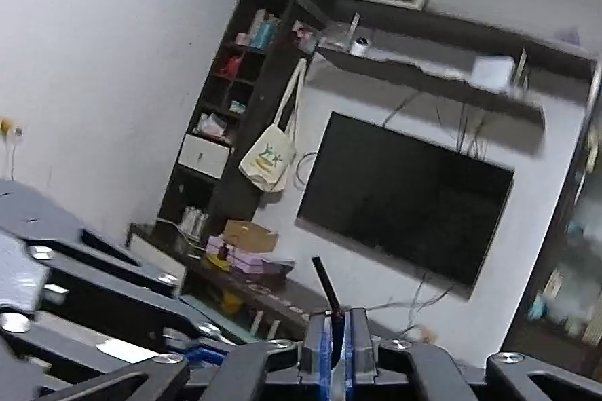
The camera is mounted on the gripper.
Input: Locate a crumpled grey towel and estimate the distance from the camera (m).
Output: Not found
